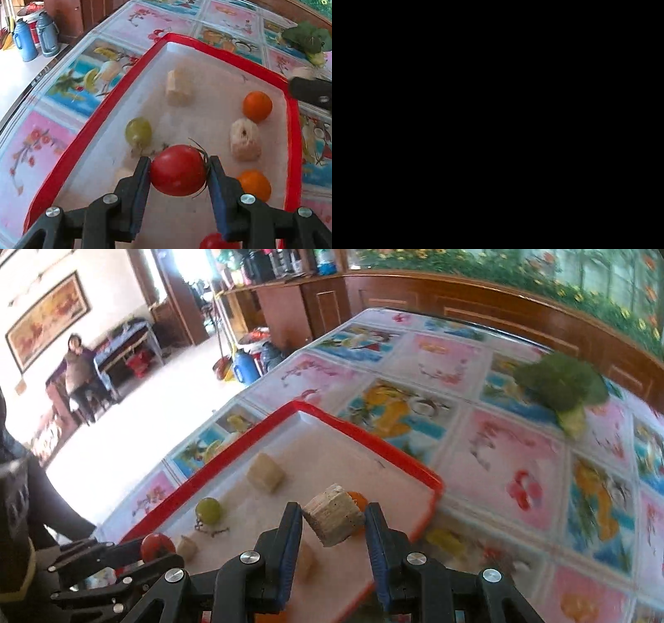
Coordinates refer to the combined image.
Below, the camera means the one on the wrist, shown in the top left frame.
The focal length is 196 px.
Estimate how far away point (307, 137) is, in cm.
22.8
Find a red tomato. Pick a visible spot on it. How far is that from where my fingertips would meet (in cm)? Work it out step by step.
Where the fingertips would meet: pixel (177, 162), depth ≈ 13.1 cm
Red tomato: pixel (178, 169), depth ≈ 10.1 cm
Forward = object depth − fingertip depth = 10.1 − 13.1 = -3.0 cm
Right of the fingertips ≈ 0.0 cm
Down from the fingertips ≈ -0.3 cm
Total distance = √(forward² + right² + down²) = √((-3.0)² + 0.0² + (-0.3)²) = 3.0 cm
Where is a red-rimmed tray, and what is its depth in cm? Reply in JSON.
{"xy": [294, 134], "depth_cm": 19.5}
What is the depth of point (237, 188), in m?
0.084
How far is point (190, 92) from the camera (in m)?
0.205
